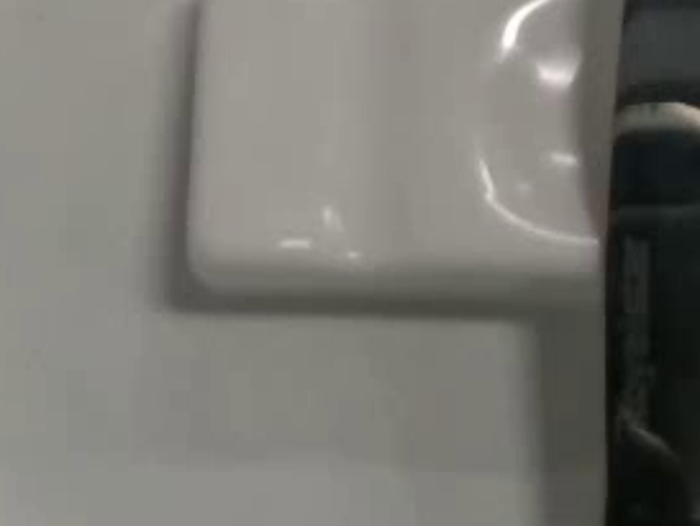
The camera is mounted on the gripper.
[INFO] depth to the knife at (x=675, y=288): 182 mm
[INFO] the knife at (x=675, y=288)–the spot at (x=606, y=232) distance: 11 mm
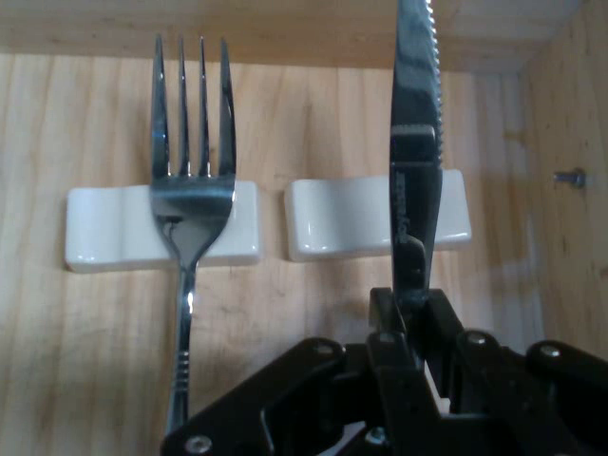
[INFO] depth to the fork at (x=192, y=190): 232 mm
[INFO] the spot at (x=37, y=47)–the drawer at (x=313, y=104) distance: 127 mm
